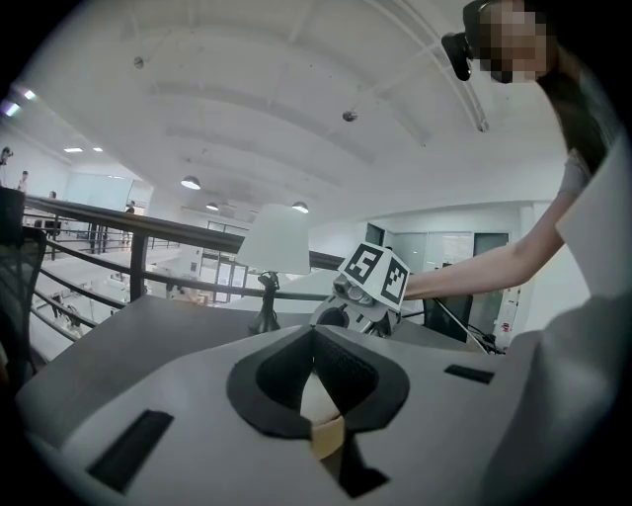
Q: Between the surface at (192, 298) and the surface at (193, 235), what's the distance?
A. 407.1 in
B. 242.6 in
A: B
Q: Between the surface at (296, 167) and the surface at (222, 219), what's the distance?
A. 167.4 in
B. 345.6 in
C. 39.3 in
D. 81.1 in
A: A
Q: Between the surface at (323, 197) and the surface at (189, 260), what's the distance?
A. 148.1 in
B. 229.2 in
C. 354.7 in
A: B
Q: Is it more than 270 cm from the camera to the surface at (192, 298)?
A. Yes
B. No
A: A
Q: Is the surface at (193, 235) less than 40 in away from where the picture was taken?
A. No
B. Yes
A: B
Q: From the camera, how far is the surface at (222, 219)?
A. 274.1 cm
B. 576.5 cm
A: B
